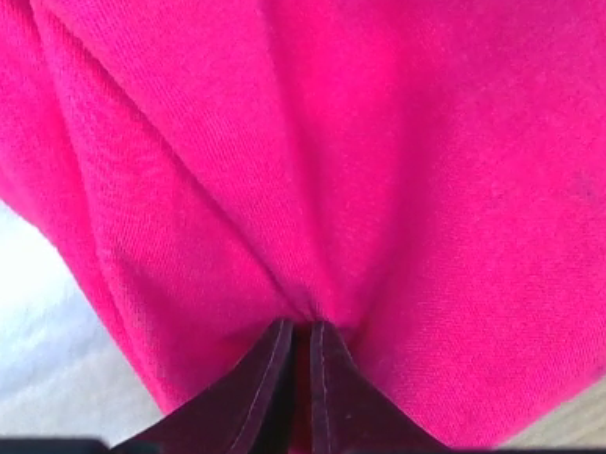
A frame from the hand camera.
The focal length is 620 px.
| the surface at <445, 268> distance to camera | 14.1 centimetres |
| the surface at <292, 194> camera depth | 14.0 centimetres |
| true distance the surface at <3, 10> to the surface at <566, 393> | 15.5 centimetres |
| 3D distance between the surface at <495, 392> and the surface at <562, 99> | 7.1 centimetres |
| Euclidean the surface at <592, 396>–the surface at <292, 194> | 10.7 centimetres |
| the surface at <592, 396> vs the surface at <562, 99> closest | The surface at <562, 99> |
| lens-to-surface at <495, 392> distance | 14.5 centimetres |
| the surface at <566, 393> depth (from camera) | 14.9 centimetres |
